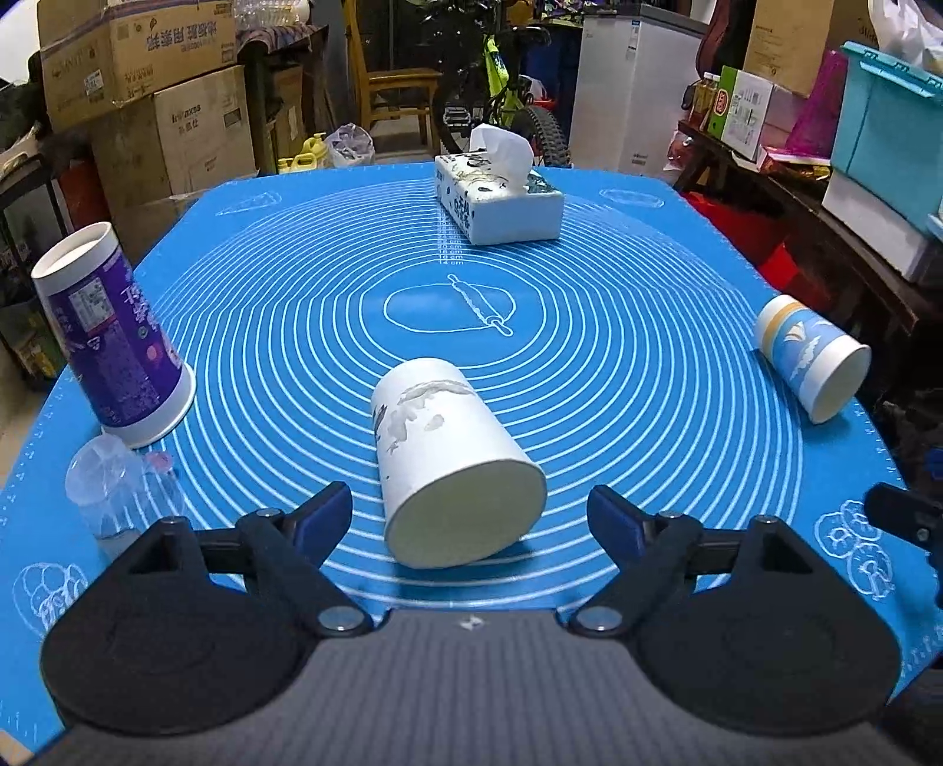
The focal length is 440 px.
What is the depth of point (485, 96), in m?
1.179
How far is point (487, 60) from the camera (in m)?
1.101
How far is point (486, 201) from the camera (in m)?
0.342
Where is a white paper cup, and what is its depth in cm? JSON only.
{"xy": [463, 493], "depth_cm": 14.7}
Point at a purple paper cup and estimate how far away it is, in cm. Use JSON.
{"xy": [139, 386], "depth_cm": 19.5}
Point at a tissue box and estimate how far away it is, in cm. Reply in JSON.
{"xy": [493, 214], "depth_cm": 35.2}
